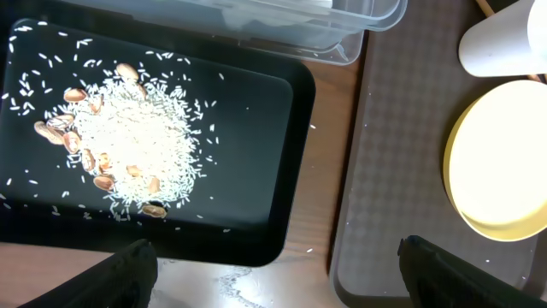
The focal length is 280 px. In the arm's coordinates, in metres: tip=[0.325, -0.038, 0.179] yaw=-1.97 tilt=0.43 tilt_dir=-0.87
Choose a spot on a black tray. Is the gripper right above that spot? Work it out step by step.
Black tray: pixel (256, 171)
Where the gripper would land: (236, 174)
Gap right in the picture ≈ 0.021 m
Gap up in the picture ≈ 0.002 m
Picture right, in the arm's axes = (cos(yaw), sin(yaw)) = (cos(-1.97), sin(-1.97)) = (-0.389, -0.921)
Picture up, in the arm's axes = (-sin(yaw), cos(yaw)) = (0.921, -0.389)
Move = gap right × picture right + gap up × picture up = 0.021 × (-0.389, -0.921) + 0.002 × (0.921, -0.389) = (-0.006, -0.020) m
New position = tip + move = (0.325, -0.038) + (-0.006, -0.020) = (0.319, -0.058) m
Distance to move = √((-0.006)² + (-0.020)²) = 0.021 m
Lined up (within 0.02 m)? 0.021 ≥ 0.02, so no
